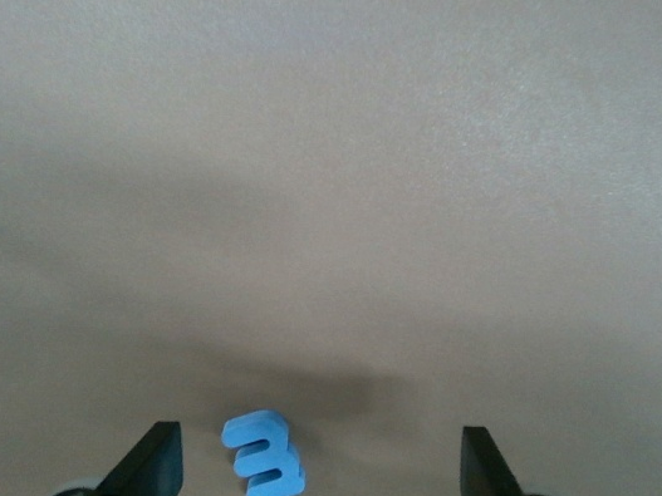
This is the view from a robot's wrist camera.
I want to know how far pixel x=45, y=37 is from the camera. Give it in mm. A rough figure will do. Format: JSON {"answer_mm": 165}
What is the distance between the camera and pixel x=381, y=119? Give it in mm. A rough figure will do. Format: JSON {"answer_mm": 171}
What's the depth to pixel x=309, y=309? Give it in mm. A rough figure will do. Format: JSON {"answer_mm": 183}
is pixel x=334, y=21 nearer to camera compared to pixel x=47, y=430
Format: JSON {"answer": true}
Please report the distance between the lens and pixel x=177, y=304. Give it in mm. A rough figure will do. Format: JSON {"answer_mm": 182}
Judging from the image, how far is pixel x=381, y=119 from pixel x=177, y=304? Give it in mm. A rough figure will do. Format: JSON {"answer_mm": 100}
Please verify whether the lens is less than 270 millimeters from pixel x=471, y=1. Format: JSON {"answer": true}
